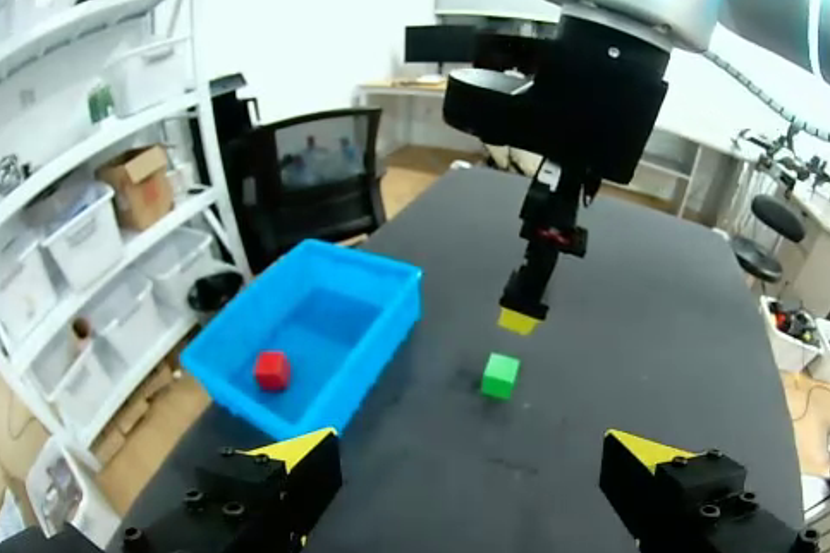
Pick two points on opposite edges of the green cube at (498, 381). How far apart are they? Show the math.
Real span ~ 4.3 cm
Endpoints: (494, 397), (506, 356)
Apparent span = sqrt((506 - 494)**2 + (397 - 356)**2) = 43 px
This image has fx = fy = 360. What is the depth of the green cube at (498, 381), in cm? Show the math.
Distance = focal length * real span / apparent span = 360 * 4.3 / 43 = 36.0 cm
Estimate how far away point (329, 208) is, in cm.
120.0
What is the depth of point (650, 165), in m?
2.30
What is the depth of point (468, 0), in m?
2.47
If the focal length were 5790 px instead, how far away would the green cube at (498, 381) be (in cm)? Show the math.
Distance = focal length * real span / apparent span = 5790 * 4.3 / 43 = 579.0 cm
